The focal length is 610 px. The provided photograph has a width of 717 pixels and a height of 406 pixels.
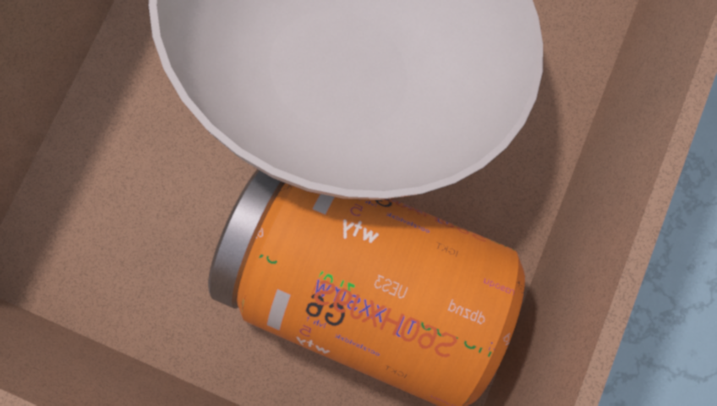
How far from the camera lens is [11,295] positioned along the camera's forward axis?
337mm

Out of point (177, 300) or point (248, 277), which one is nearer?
point (248, 277)

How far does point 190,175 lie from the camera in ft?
1.14

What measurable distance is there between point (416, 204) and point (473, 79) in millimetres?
75

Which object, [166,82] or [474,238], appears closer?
[474,238]

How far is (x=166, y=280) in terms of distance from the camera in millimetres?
338

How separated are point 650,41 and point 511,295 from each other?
0.496ft

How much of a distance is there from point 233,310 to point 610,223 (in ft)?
0.65

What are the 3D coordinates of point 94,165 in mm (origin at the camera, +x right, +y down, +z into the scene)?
(-150, -21, 347)

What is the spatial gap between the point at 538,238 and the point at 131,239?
0.745 feet

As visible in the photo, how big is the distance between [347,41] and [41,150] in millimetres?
185

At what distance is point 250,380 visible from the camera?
331 millimetres

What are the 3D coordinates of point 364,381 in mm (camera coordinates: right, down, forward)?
(3, 96, 330)

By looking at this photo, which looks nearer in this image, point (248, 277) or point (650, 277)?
point (248, 277)

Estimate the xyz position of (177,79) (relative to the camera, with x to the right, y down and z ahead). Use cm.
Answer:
(-7.3, -5.0, 24.5)

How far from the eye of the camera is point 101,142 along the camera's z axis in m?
0.35

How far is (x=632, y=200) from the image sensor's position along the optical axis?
0.790ft

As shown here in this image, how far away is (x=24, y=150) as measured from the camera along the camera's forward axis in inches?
13.27

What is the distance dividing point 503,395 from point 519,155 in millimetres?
132

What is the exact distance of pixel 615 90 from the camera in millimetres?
330

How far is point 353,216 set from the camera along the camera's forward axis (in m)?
0.27
